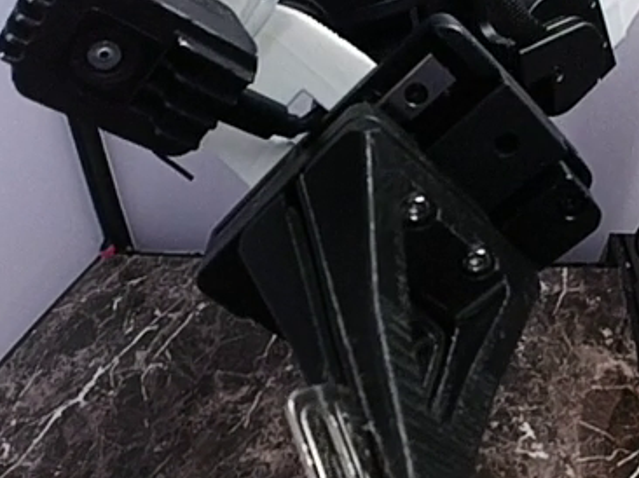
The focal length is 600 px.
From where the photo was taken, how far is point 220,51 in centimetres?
12.2

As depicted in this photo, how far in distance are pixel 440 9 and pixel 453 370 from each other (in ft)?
0.467

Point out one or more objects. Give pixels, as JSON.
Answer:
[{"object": "keyring", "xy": [329, 450]}]

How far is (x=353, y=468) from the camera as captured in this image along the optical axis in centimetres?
9.1

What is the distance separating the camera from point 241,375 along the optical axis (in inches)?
23.25

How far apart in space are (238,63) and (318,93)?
0.036 meters

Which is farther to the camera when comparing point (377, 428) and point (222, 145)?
point (222, 145)

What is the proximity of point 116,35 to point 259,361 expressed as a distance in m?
0.520

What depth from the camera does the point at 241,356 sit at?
61.7cm

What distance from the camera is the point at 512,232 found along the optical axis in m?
0.150

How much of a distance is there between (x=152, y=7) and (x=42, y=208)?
0.755m

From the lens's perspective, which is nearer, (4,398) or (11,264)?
(4,398)

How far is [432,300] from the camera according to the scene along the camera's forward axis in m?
0.143

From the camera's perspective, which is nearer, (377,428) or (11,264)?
(377,428)

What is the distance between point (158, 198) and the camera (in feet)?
2.897

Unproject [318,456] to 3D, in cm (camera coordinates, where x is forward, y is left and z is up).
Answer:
(9.1, 0.0, -3.5)

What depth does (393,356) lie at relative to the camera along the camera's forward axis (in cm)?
10.3

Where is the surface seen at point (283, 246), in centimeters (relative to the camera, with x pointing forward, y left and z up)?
(13.4, 0.8, -0.2)
